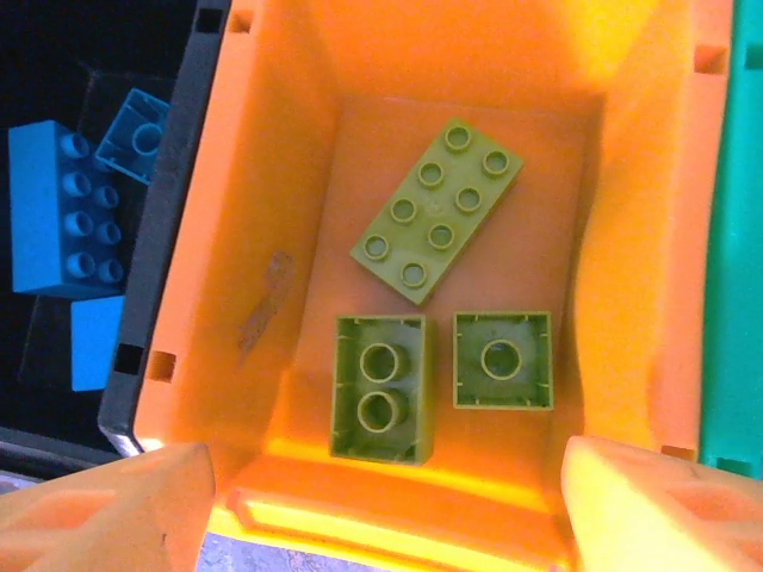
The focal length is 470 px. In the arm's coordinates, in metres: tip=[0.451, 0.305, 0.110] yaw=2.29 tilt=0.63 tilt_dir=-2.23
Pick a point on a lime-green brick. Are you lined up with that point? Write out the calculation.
Lime-green brick: at (383, 410)
Spot straight below the gripper: (413, 427)
Error right in the image: about -0.010 m
Error up in the image: about 0.005 m
Image right, in the arm's axes = (cos(yaw), sin(yaw)) = (cos(2.29), sin(2.29)) = (-0.659, 0.752)
Image up, in the arm's axes = (-sin(yaw), cos(yaw)) = (-0.752, -0.659)
Move = error right * image right + error up * image up = -0.010 * (-0.659, 0.752) + 0.005 * (-0.752, -0.659) = (0.003, -0.011) m
Goal = tip + move = (0.451, 0.305) + (0.003, -0.011) = (0.454, 0.294) m
Length of the move = sqrt(0.003^2 + (-0.011)^2) = 0.011 m
Lined up (within 0.02 m)? 0.011 < 0.02, so yes
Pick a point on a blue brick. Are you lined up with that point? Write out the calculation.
Blue brick: at (64, 232)
Spot straight below the gripper: (413, 427)
Error right in the image: about -0.127 m
Error up in the image: about 0.070 m
Image right, in the arm's axes = (cos(yaw), sin(yaw)) = (cos(2.29), sin(2.29)) = (-0.659, 0.752)
Image up, in the arm's axes = (-sin(yaw), cos(yaw)) = (-0.752, -0.659)
Move = error right * image right + error up * image up = -0.127 * (-0.659, 0.752) + 0.070 * (-0.752, -0.659) = (0.031, -0.142) m
Goal = tip + move = (0.451, 0.305) + (0.031, -0.142) = (0.482, 0.163) m
Length of the move = sqrt(0.031^2 + (-0.142)^2) = 0.145 m
Lined up (within 0.02 m)? 0.145 >= 0.02, so no
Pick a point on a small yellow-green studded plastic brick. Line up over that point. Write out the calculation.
Small yellow-green studded plastic brick: at (451, 190)
Spot straight below the gripper: (413, 427)
Error right in the image: about 0.015 m
Error up in the image: about 0.081 m
Image right, in the arm's axes = (cos(yaw), sin(yaw)) = (cos(2.29), sin(2.29)) = (-0.659, 0.752)
Image up, in the arm's axes = (-sin(yaw), cos(yaw)) = (-0.752, -0.659)
Move = error right * image right + error up * image up = 0.015 * (-0.659, 0.752) + 0.081 * (-0.752, -0.659) = (-0.071, -0.042) m
Goal = tip + move = (0.451, 0.305) + (-0.071, -0.042) = (0.380, 0.263) m
Length of the move = sqrt((-0.071)^2 + (-0.042)^2) = 0.082 m
Lined up to begin with (within 0.02 m)? 0.082 >= 0.02, so no
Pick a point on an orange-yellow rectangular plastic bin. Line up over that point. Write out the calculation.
Orange-yellow rectangular plastic bin: at (335, 89)
Spot straight below the gripper: (413, 427)
Error right in the image: about -0.027 m
Error up in the image: about 0.124 m
Image right, in the arm's axes = (cos(yaw), sin(yaw)) = (cos(2.29), sin(2.29)) = (-0.659, 0.752)
Image up, in the arm's axes = (-sin(yaw), cos(yaw)) = (-0.752, -0.659)
Move = error right * image right + error up * image up = -0.027 * (-0.659, 0.752) + 0.124 * (-0.752, -0.659) = (-0.075, -0.102) m
Goal = tip + move = (0.451, 0.305) + (-0.075, -0.102) = (0.376, 0.203) m
Length of the move = sqrt((-0.075)^2 + (-0.102)^2) = 0.127 m
Lined up to begin with (within 0.02 m)? 0.127 >= 0.02, so no
